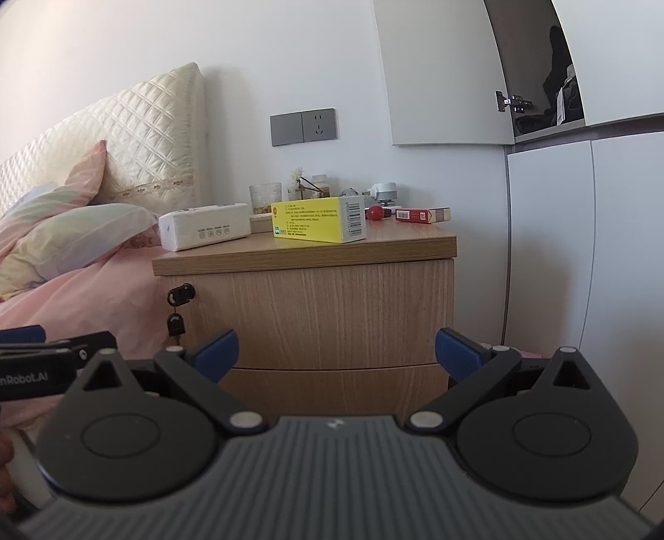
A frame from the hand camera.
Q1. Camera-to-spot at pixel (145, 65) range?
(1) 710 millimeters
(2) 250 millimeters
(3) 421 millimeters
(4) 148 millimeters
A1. (1) 710 millimeters

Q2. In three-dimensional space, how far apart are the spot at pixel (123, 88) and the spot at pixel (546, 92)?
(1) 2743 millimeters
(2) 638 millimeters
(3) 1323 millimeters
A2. (3) 1323 millimeters

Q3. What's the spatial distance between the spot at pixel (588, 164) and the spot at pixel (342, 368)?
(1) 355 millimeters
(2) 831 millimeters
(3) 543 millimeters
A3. (3) 543 millimeters

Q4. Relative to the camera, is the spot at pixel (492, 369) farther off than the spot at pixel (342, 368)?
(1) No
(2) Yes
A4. (1) No

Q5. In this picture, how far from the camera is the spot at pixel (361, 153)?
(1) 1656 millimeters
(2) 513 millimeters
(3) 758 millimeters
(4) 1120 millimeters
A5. (3) 758 millimeters

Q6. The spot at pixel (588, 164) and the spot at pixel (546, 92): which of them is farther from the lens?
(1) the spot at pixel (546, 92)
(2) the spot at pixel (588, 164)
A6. (1) the spot at pixel (546, 92)

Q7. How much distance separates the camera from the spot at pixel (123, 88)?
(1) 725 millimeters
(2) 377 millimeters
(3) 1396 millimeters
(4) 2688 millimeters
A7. (1) 725 millimeters

